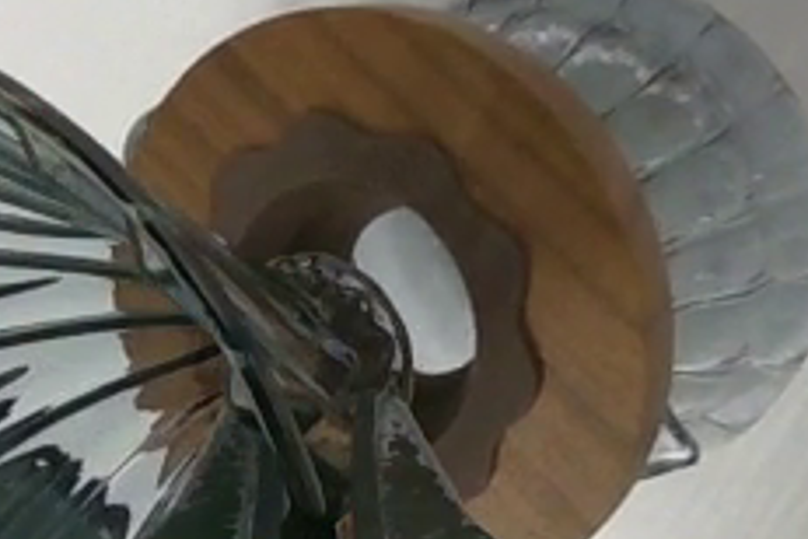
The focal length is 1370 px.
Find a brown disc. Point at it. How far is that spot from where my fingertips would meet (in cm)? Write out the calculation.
Where the fingertips would meet: at (326, 417), depth ~ 14.9 cm
Brown disc: at (327, 117), depth ~ 22.0 cm
Ahead = object depth - fingertip depth = 22.0 - 14.9 = 7.1 cm
Right of the fingertips ~ 0.0 cm
Down from the fingertips ~ -4.0 cm
Straight-line distance = sqrt(ahead**2 + right**2 + down**2) = sqrt(7.1**2 + 0.0**2 + (-4.0)**2) = 8.1 cm
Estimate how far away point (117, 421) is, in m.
0.188
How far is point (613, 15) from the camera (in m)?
0.281
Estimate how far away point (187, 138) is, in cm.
23.4
